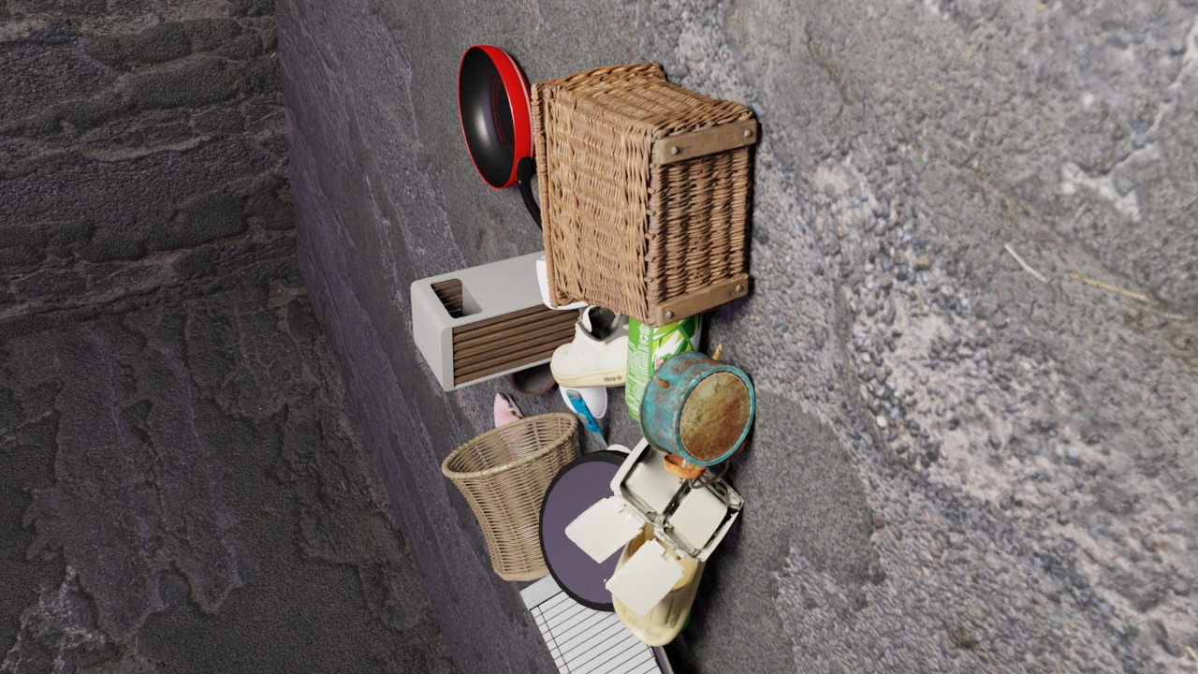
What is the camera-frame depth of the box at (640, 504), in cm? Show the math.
Edge pixels: (721, 473), (615, 597)
Real size parallel to the image plane ≈ 18.9 cm
Apparent size = √((721 − 615)² + (597 − 473)²) = 163 px
Focal length ≈ 860 px
Distance from the camera = focal length × real size ÷ apparent size = 860 × 18.9 ÷ 163 = 99.7 cm
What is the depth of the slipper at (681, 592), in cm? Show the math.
Edge pixels: (695, 559), (638, 639)
Real size parallel to the image plane ≈ 12.4 cm
Apparent size = √((695 − 638)² + (639 − 559)²) = 98 px
Distance from the camera = focal length × real size ÷ apparent size = 860 × 12.4 ÷ 98 = 108.8 cm
